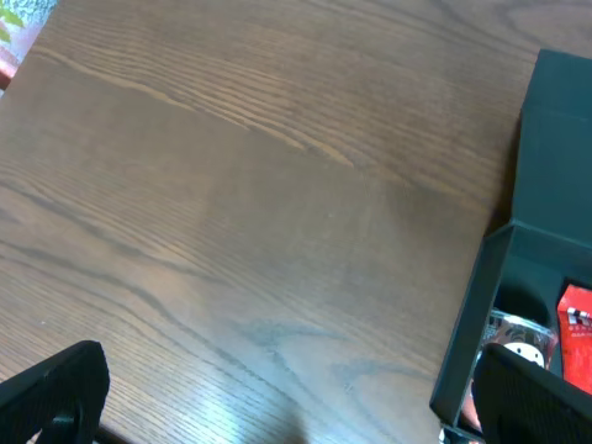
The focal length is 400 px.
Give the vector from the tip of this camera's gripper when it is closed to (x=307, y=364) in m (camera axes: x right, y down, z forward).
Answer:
(0.015, 0.117, 0.330)

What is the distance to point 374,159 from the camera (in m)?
0.467

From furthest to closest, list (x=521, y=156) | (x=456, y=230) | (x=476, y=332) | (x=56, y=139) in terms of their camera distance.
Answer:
(x=56, y=139)
(x=456, y=230)
(x=521, y=156)
(x=476, y=332)

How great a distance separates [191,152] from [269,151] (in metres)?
0.100

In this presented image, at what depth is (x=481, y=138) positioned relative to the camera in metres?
0.456

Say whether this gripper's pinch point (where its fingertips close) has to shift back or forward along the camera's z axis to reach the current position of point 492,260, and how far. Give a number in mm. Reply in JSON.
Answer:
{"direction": "forward", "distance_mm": 284}

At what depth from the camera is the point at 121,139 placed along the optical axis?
0.521 m

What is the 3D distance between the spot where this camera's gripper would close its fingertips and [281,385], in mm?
357

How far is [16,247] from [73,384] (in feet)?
1.739

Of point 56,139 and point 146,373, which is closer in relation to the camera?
point 146,373

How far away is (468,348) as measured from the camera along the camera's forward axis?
0.356 meters

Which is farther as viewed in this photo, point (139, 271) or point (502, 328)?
point (139, 271)

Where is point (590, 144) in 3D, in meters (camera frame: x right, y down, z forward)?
(0.296, -0.078, 0.408)

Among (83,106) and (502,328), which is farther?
(83,106)

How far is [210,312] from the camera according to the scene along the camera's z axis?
1.483ft

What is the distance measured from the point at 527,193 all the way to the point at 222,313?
33.1cm

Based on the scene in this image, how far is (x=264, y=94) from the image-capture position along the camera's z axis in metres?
0.506

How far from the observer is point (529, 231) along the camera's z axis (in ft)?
1.150

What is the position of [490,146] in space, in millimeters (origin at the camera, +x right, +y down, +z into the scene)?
(217, -85, 452)

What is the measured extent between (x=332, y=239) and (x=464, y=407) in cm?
20.4

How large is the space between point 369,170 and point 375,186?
2.1 cm

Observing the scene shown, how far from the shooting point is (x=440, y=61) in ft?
1.590

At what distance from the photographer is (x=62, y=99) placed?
55.0 centimetres

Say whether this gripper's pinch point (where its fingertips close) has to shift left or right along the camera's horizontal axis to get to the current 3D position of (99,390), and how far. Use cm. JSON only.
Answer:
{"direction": "left", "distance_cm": 4.3}

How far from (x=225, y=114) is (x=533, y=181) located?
35.3 cm

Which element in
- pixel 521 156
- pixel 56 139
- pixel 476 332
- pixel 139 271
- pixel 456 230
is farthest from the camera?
pixel 56 139

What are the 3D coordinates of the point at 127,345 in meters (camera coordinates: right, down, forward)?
(-0.195, 0.143, 0.456)
